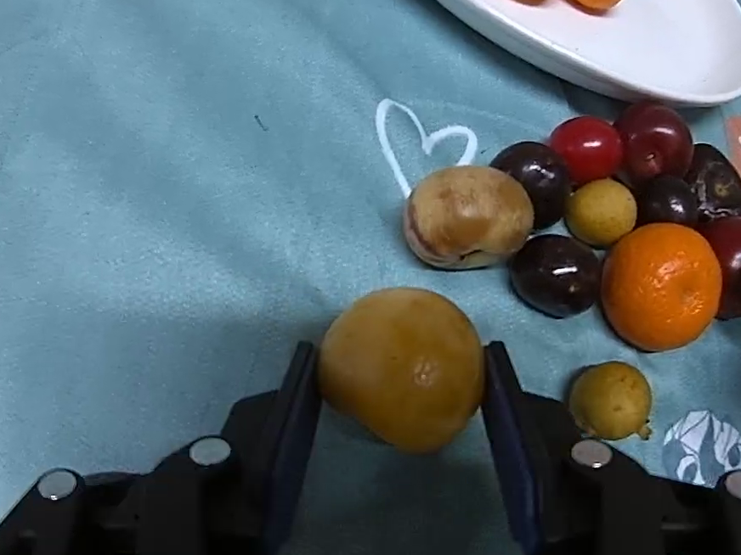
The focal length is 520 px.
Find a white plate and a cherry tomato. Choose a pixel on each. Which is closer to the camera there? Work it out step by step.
White plate: pixel (679, 41), depth ≈ 27.9 cm
Cherry tomato: pixel (590, 143), depth ≈ 19.0 cm
Comparison: 19.0 < 27.9
Closer: cherry tomato
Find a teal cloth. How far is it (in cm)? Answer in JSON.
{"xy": [112, 175], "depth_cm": 16.0}
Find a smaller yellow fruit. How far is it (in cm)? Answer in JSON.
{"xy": [603, 209], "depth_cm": 18.1}
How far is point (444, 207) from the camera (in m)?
0.151
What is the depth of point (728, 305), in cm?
17.6
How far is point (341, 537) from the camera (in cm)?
12.6
